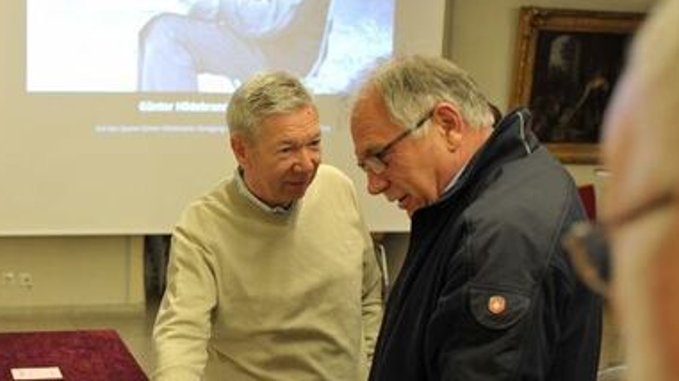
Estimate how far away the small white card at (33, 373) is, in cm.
288.5
